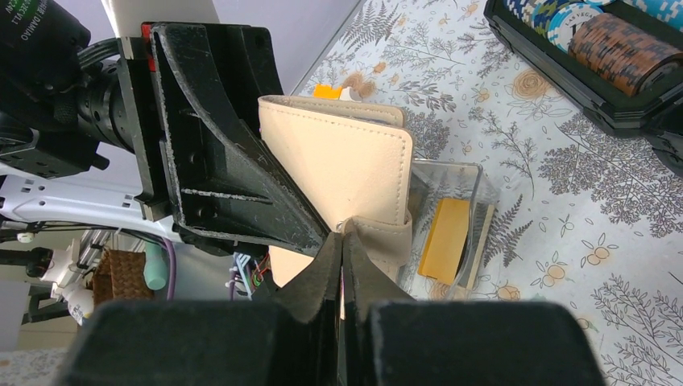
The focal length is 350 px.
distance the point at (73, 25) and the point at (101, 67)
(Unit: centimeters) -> Roughly 2.4 centimeters
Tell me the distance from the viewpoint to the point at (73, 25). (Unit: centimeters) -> Roughly 18.8 centimeters
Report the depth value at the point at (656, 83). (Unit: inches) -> Roughly 9.8 inches
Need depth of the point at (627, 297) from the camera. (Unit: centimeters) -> Roughly 25.9 centimeters
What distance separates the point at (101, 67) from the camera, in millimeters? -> Roughly 204 millimeters
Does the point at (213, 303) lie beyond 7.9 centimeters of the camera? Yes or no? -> No
